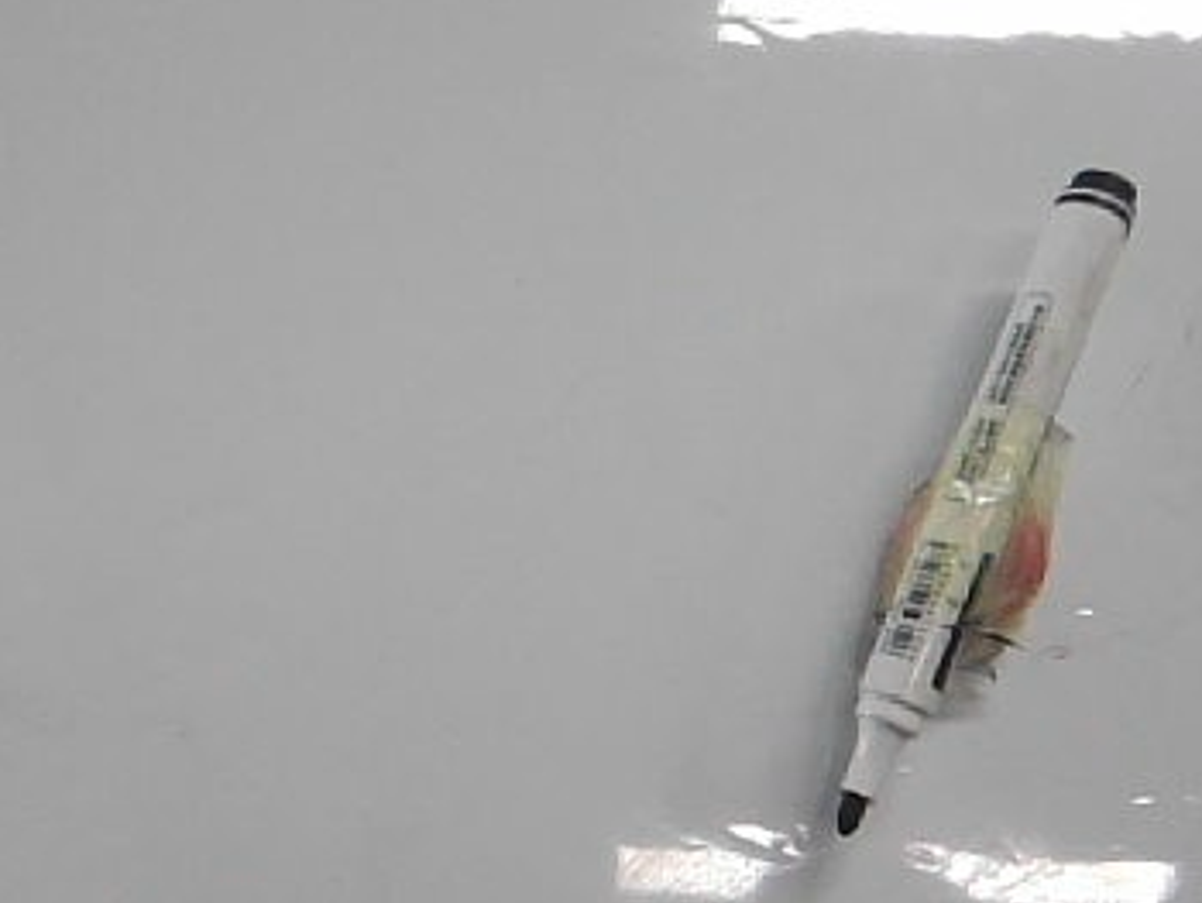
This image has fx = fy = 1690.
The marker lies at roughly 318mm from the camera.
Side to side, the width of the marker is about 16mm.
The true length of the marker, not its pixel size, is 135mm.
